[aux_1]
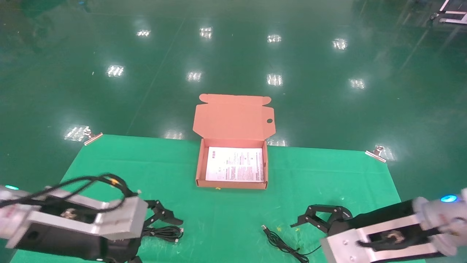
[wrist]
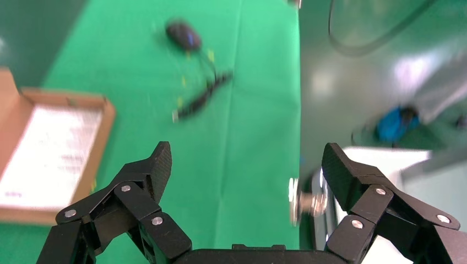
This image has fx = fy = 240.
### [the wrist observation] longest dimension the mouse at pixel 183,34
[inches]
3.6

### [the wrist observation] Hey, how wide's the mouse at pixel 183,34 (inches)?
2.3

